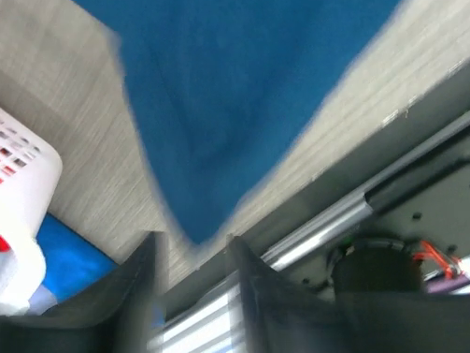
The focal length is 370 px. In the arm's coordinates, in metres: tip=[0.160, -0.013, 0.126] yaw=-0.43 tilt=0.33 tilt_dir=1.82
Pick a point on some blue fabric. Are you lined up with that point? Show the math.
Blue fabric: at (235, 50)
Going straight down, the gripper lands at: (233, 118)
Gap right in the picture ≈ -0.001 m
Gap up in the picture ≈ 0.043 m
Picture right, in the arm's axes = (cos(yaw), sin(yaw)) = (cos(-0.43), sin(-0.43)) = (0.909, -0.417)
Picture up, in the arm's axes = (-sin(yaw), cos(yaw)) = (0.417, 0.909)
Move = gap right × picture right + gap up × picture up = -0.001 × (0.909, -0.417) + 0.043 × (0.417, 0.909) = (0.017, 0.040) m
Goal = tip + move = (0.160, -0.013) + (0.017, 0.040) = (0.177, 0.027) m
Length of the move = √(0.017² + 0.040²) = 0.043 m
Lined up (within 0.02 m)? 0.043 ≥ 0.02, so no
